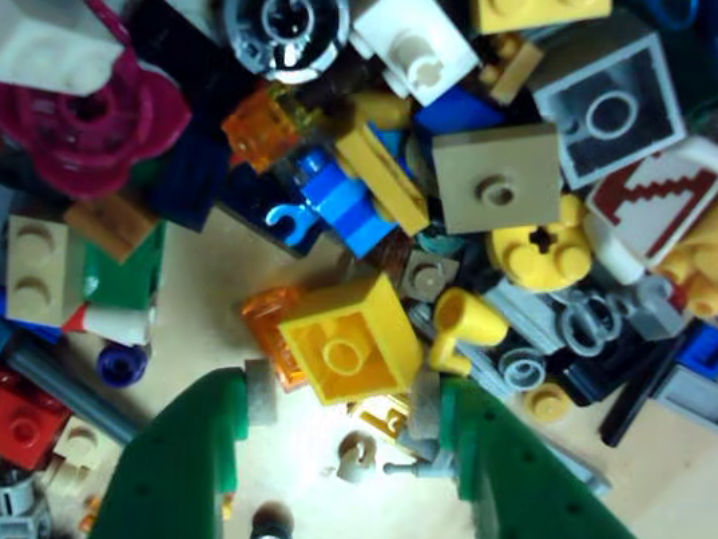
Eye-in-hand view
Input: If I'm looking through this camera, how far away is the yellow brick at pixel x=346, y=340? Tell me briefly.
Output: It's about 8.2 cm away.
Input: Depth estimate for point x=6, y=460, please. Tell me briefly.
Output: I'd say 8.5 cm.
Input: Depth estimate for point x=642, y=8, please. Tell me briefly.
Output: Around 7.3 cm.
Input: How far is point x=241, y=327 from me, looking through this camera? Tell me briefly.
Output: 9.0 cm.
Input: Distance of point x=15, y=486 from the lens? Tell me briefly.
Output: Roughly 8.5 cm from the viewpoint.
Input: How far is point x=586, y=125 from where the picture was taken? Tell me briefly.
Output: Point x=586, y=125 sits about 7.5 cm away.
